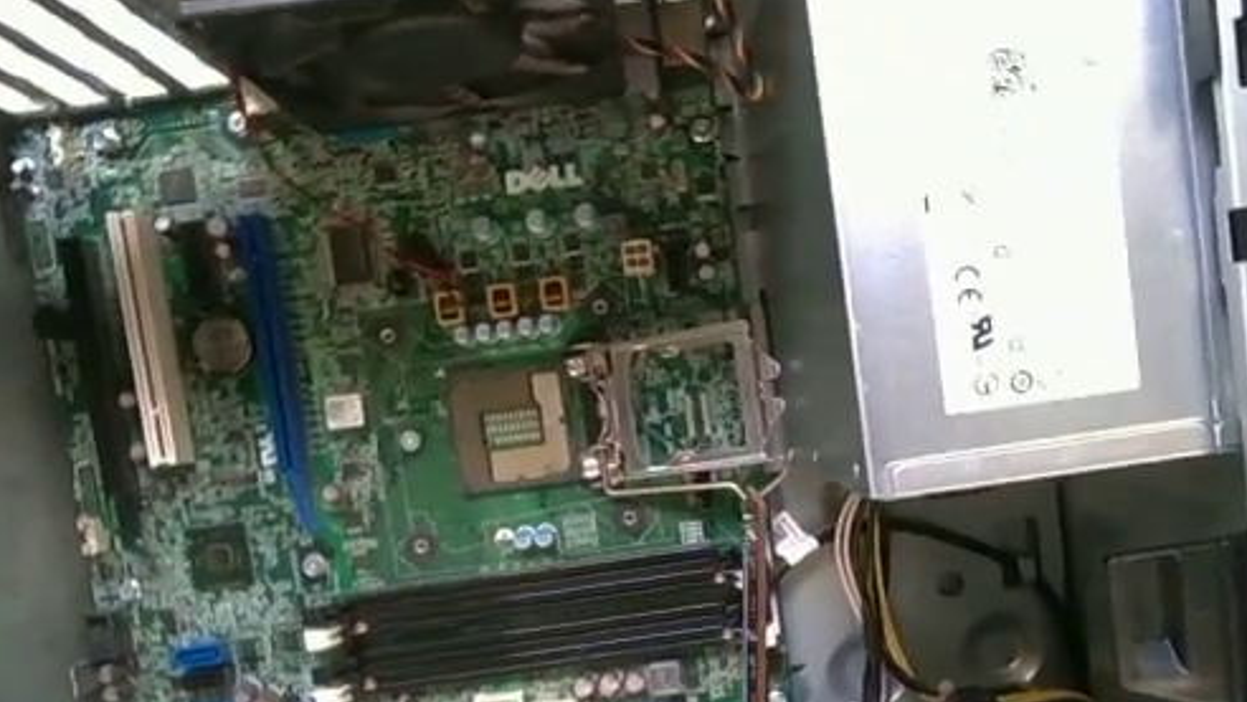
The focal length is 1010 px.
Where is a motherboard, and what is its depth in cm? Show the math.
Location: (414, 394)
Opposite edges: (73, 468), (770, 381)
Span in the image = sqrt((770 - 73)^2 + (468 - 381)^2) = 702 px
Actual span ≈ 24.6 cm
Distance from the camera = focal length * actual span / span in the image = 1010 * 24.6 / 702 = 35.4 cm
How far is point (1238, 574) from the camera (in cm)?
21.6
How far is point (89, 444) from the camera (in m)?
0.350
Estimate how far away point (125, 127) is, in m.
0.340
